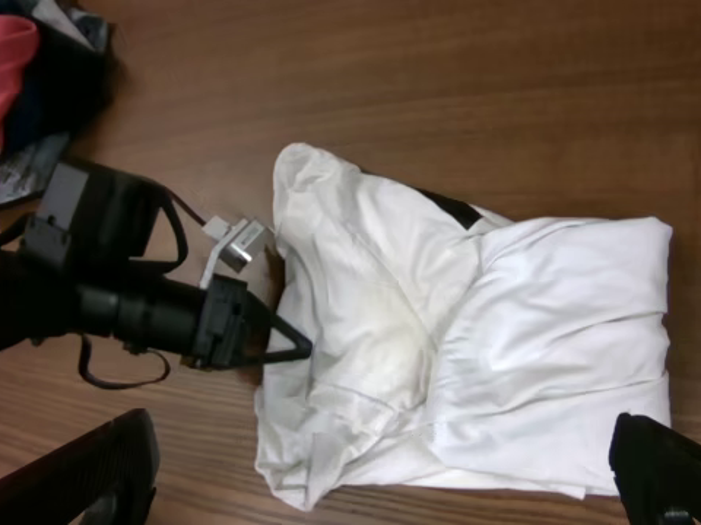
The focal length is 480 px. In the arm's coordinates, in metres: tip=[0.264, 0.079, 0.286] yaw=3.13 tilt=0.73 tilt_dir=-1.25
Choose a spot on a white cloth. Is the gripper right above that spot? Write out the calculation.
White cloth: at (481, 325)
Going straight down, the gripper lands at: (496, 398)
Error right in the picture ≈ -0.010 m
Error up in the picture ≈ 0.051 m
Picture right, in the arm's axes = (cos(yaw), sin(yaw)) = (cos(3.13), sin(3.13)) = (-1.000, 0.012)
Picture up, in the arm's axes = (-sin(yaw), cos(yaw)) = (-0.012, -1.000)
Move = error right × picture right + error up × picture up = -0.010 × (-1.000, 0.012) + 0.051 × (-0.012, -1.000) = (0.009, -0.051) m
Target = tip + move = (0.264, 0.079) + (0.009, -0.051) = (0.273, 0.028) m
Length of the move = √(0.009² + (-0.051)²) = 0.052 m
Lined up (within 0.02 m)? 0.052 ≥ 0.02, so no
